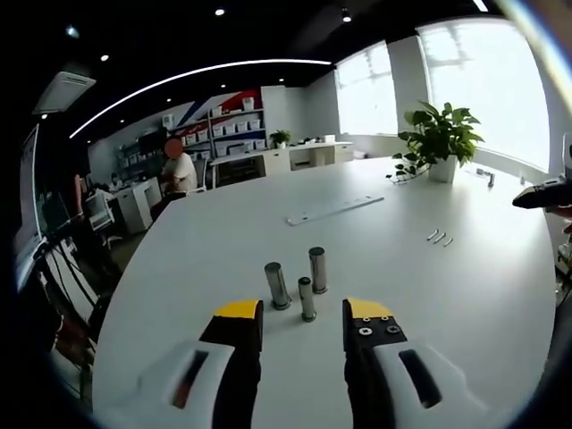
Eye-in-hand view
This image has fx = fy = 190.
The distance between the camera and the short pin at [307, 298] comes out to 188 mm.
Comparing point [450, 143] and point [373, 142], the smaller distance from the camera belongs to point [450, 143].
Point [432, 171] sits 661 mm from the camera.
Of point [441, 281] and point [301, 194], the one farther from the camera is point [301, 194].
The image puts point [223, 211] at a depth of 573 mm.
